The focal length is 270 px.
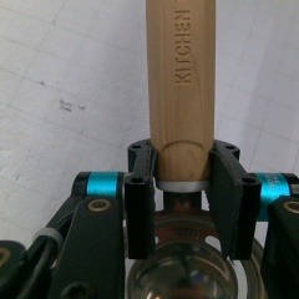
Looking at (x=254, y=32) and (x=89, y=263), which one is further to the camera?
(x=254, y=32)

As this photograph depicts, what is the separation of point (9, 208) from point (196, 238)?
0.110 metres

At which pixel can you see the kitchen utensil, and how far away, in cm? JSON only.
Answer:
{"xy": [181, 87], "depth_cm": 8.3}

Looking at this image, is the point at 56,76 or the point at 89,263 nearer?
the point at 89,263

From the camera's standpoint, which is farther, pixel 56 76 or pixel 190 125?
pixel 56 76

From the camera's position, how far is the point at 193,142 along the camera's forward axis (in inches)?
3.34

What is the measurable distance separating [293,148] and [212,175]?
0.091 m

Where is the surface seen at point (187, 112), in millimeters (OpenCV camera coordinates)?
(12, -11, 84)

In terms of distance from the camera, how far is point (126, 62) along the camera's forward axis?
16.5 centimetres

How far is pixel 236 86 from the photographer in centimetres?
16.2

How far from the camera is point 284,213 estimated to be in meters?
0.065

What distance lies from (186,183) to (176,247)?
2.0 centimetres

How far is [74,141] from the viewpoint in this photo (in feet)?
0.509

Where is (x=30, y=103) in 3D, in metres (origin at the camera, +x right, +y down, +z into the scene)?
(-0.070, -0.027, 0.160)

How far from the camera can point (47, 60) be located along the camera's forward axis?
0.544 feet

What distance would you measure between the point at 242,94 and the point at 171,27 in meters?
0.092

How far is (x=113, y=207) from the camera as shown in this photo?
0.069 metres

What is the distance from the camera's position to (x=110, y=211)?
6.7 cm
